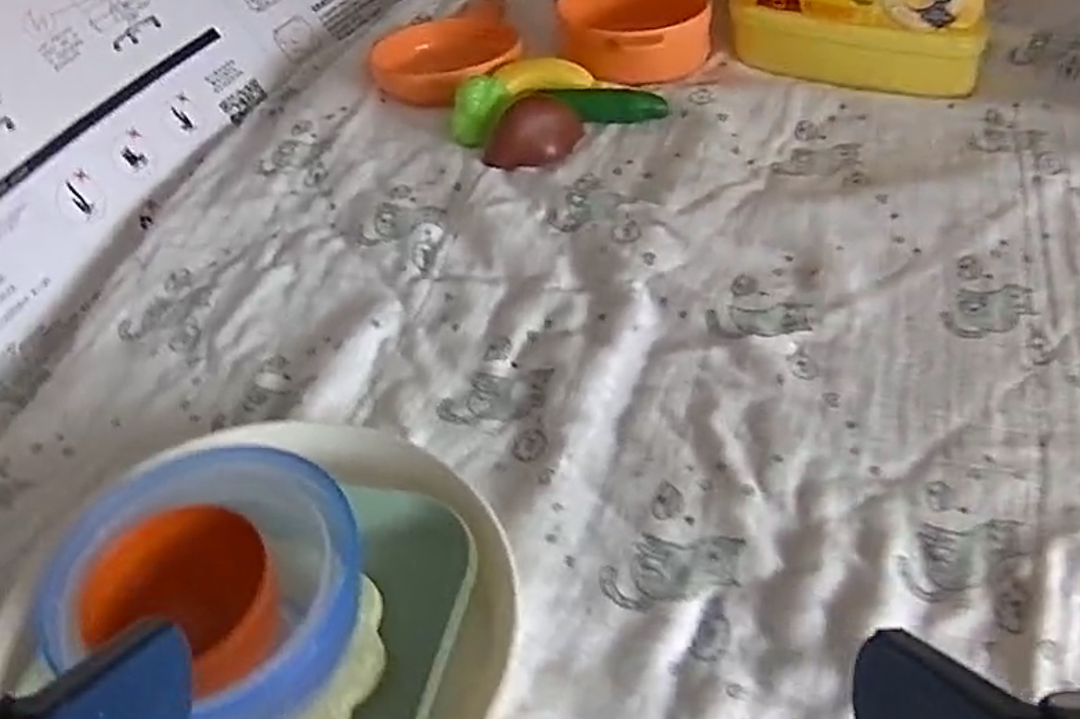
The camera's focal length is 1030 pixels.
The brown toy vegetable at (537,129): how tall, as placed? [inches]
1 in
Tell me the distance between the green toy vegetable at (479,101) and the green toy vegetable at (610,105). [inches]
3 in
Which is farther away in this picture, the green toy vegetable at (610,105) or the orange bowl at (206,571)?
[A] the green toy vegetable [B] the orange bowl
A
